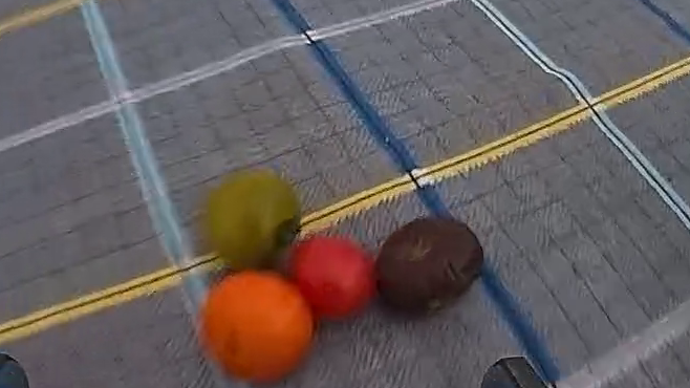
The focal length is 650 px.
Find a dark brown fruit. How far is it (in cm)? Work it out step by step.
Position in the image: (432, 258)
Endpoints: (378, 289), (477, 239)
Apparent span = sqrt((477 - 378)**2 + (289 - 239)**2) = 111 px
Real span ~ 3.9 cm
Distance = focal length * real span / apparent span = 650 * 3.9 / 111 = 22.8 cm
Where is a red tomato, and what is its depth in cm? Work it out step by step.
Position in the image: (332, 272)
Endpoints: (309, 237), (359, 310)
Apparent span = sqrt((359 - 309)**2 + (310 - 237)**2) = 88 px
Real span ~ 3.0 cm
Distance = focal length * real span / apparent span = 650 * 3.0 / 88 = 22.2 cm
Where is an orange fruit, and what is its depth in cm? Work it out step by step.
Position in the image: (257, 319)
Endpoints: (215, 284), (296, 365)
Apparent span = sqrt((296 - 215)**2 + (365 - 284)**2) = 115 px
Real span ~ 3.7 cm
Distance = focal length * real span / apparent span = 650 * 3.7 / 115 = 20.9 cm
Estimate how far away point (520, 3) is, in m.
0.338
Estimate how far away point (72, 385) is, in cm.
22.5
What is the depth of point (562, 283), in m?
0.227
